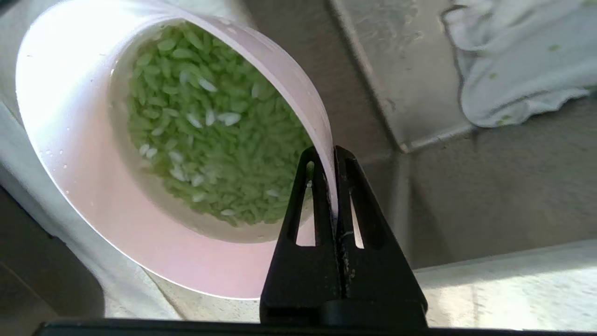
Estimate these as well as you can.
Less than 6.4 inches from the camera: is that where the point at 456,75 is? -> no
Estimate how far from the lens the point at 351,67 is. Give it in inches. Reply in plain English. -> Approximately 14.3 inches.
Less than 6.6 inches between the lens and the point at 40,210? -> no
What's the distance to the point at 479,57 from the camera position, in inches? Reply in plain English. -> It's 12.6 inches away.
what's the real distance the point at 424,162 to the point at 572,118
Give it in inches. Reply in plain English. -> Estimated: 5.8 inches.
How far back from the lens is the point at 424,162, in inches? Reply in plain English. -> I'd say 14.6 inches.
